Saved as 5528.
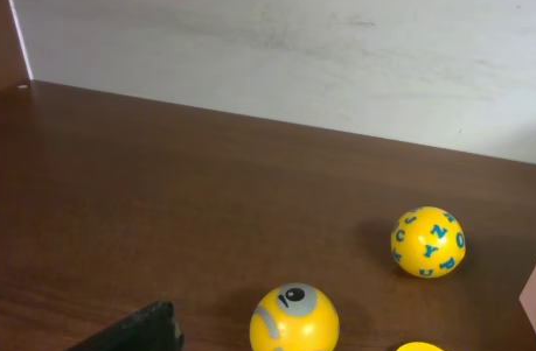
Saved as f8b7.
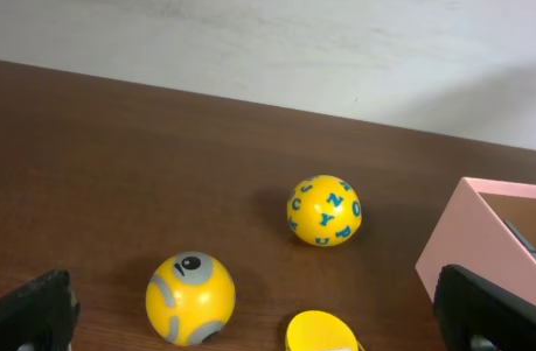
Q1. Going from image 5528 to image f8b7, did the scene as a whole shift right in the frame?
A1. No

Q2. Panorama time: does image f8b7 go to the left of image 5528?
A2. No

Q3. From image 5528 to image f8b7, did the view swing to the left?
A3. No

